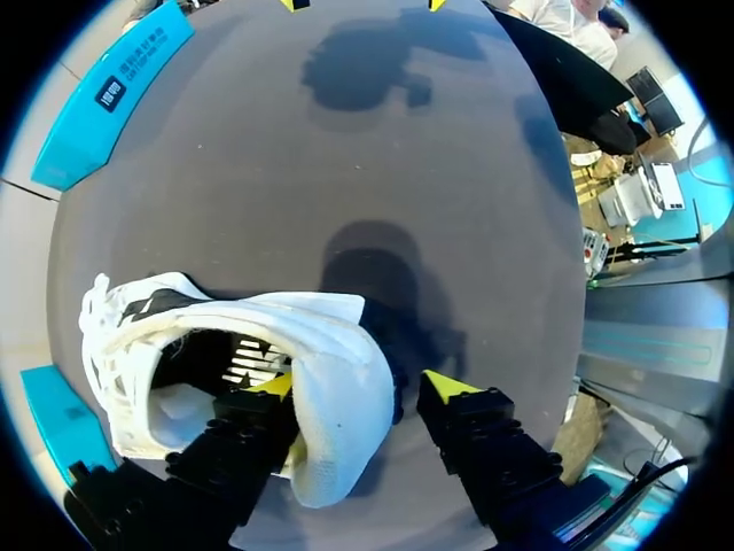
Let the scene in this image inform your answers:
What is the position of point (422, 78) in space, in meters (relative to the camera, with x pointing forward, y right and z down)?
(0.184, 0.060, -0.212)

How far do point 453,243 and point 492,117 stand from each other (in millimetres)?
155

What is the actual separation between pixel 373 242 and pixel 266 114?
0.165m

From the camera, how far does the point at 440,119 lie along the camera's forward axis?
0.591 ft

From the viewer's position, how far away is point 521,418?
0.165 metres

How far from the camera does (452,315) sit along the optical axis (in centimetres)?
17.0

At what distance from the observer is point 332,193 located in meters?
0.173

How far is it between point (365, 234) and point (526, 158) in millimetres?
185

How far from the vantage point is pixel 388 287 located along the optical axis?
170 millimetres

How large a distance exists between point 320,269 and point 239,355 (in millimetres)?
83

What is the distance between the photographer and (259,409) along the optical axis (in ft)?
0.229

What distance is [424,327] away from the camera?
0.553ft

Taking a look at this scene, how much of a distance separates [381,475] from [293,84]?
0.381m

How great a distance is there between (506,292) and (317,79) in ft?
0.883

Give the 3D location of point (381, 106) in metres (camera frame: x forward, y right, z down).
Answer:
(0.180, 0.015, -0.159)

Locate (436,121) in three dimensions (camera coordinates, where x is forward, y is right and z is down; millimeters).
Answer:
(180, 65, -146)

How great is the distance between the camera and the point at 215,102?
0.178 meters

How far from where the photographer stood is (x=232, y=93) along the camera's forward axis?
17.9 centimetres
